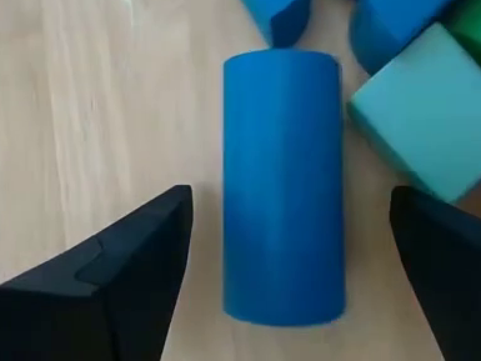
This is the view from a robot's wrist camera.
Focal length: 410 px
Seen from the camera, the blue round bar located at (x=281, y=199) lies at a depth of 8.9 cm.
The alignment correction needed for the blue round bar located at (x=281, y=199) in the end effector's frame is 0.4 cm to the left and 1.3 cm up.
